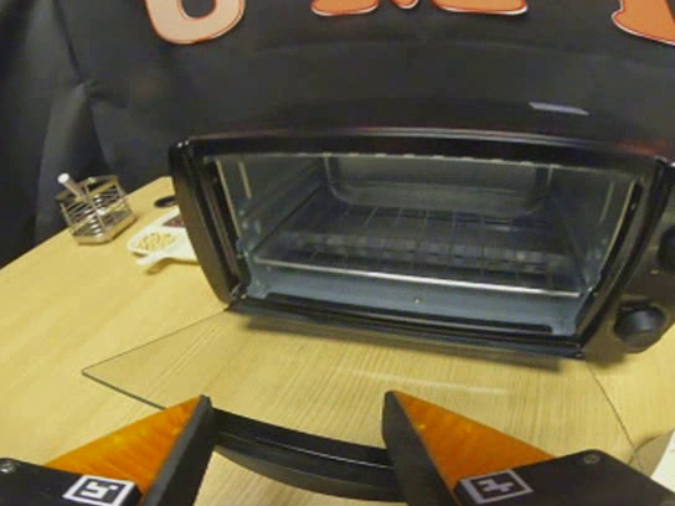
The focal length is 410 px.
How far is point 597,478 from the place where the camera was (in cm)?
6.6

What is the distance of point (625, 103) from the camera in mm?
500

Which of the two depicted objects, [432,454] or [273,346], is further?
[273,346]

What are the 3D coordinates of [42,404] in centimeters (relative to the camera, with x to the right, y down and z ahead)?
(-27.9, 16.8, 28.8)

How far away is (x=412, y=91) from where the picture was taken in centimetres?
64.6

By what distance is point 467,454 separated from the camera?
3.72 inches

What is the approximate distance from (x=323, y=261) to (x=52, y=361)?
312 mm

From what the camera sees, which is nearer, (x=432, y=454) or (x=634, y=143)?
(x=432, y=454)

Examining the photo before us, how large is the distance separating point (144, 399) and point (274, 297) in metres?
0.154

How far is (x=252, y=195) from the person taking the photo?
32.6cm

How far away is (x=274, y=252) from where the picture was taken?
37.1 cm

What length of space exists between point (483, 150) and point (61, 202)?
63.5 centimetres

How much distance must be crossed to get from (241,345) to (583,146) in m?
0.312

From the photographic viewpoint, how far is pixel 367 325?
316 mm

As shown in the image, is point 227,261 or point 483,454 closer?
point 483,454

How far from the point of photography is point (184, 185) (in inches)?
11.03

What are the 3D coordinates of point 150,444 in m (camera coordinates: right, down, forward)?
(-0.054, 0.065, 0.098)

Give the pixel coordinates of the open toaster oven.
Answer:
[437,236]
